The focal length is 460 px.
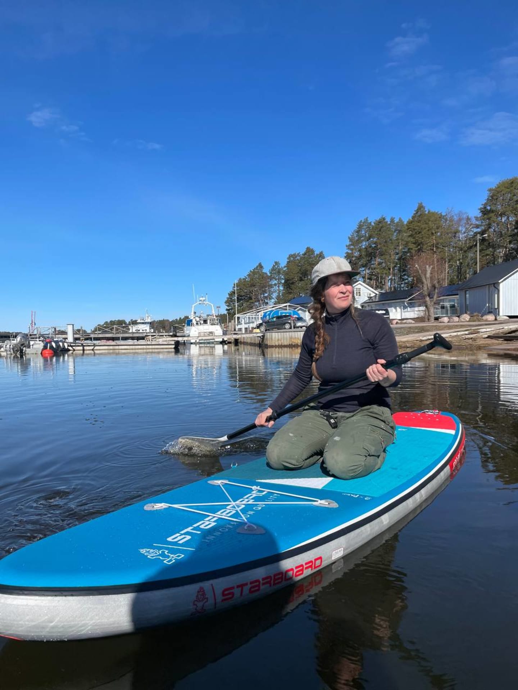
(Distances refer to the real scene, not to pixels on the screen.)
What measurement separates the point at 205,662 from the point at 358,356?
9.43 ft

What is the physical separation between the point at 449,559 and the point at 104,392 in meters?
13.4

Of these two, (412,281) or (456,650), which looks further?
(412,281)

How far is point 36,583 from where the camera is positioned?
236 cm

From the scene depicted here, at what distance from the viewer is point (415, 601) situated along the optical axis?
2873mm

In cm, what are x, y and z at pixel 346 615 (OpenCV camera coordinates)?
(52, 161, 274)

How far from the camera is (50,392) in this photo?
15.7 m

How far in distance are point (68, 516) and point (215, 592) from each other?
2.35 metres

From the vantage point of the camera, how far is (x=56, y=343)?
50031 millimetres

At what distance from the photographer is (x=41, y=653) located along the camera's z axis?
248 centimetres

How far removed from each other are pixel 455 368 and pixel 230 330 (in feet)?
194

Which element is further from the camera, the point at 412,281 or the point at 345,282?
the point at 412,281

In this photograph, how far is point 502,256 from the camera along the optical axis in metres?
60.4

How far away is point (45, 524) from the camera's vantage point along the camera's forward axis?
13.7ft

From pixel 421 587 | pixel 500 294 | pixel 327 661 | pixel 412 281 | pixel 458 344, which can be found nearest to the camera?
pixel 327 661

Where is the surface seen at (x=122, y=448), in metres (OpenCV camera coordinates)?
(-2.10, 1.60, 7.14)

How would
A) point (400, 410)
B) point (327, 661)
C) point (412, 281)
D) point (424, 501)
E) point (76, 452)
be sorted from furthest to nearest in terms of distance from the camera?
1. point (412, 281)
2. point (400, 410)
3. point (76, 452)
4. point (424, 501)
5. point (327, 661)

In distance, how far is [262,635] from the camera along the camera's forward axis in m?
2.60

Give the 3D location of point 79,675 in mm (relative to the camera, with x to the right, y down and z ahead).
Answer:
(-895, 1646, 2305)

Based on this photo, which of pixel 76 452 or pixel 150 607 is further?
pixel 76 452

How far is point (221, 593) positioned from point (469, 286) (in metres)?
48.1

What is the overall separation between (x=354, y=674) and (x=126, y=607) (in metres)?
1.20

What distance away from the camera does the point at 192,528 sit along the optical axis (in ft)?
10.0
